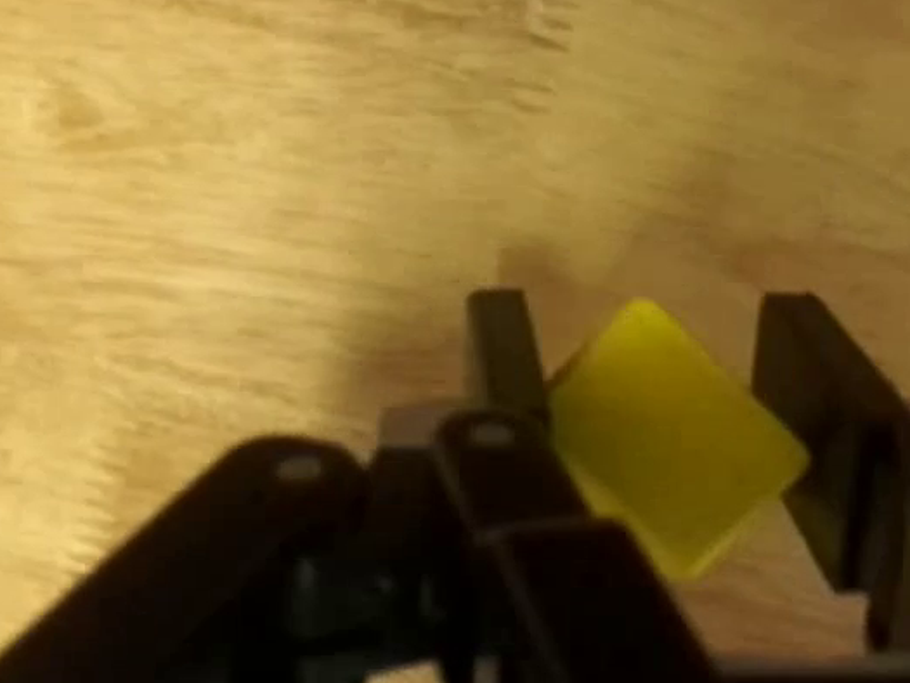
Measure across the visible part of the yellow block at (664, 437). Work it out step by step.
Real size ≈ 2.9 cm
Edge pixels: (579, 352), (752, 525)
Size in pixels = √((752 − 579)² + (525 − 352)²) = 245 px
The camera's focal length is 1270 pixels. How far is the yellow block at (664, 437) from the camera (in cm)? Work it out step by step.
Distance = focal length × real size / size in pixels = 1270 × 2.9 / 245 = 15.0 cm
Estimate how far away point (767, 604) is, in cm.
20.9
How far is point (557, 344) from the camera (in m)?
0.205
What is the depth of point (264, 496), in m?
0.113
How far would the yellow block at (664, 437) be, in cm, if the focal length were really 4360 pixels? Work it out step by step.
Distance = focal length × real size / size in pixels = 4360 × 2.9 / 245 = 51.6 cm
